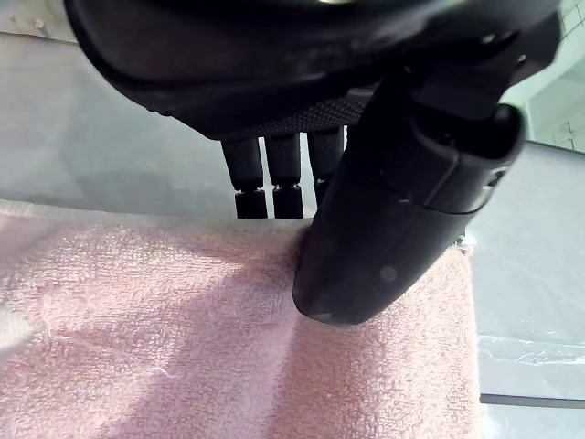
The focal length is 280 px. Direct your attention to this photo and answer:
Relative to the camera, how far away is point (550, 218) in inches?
11.25

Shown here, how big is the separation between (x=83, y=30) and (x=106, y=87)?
0.23 meters

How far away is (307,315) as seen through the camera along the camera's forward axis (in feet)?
0.29

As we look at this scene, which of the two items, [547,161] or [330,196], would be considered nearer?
[330,196]

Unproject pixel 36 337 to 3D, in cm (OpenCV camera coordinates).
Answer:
(-8.7, 3.4, 8.9)

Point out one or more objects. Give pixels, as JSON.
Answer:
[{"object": "cloth", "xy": [137, 348]}]

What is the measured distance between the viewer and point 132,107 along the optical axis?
21.7 cm

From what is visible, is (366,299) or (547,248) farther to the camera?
(547,248)

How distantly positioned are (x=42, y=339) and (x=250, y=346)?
0.220ft

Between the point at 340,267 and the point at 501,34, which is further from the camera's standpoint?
the point at 340,267

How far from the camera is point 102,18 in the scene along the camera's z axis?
40 mm

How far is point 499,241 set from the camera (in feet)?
0.86

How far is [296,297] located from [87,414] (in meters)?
0.07

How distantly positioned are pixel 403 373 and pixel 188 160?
0.666ft

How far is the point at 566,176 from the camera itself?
12.24 inches

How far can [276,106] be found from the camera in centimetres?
5.6

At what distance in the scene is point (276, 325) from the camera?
0.10 m

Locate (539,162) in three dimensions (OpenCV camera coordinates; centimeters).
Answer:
(26.3, -8.0, 30.9)
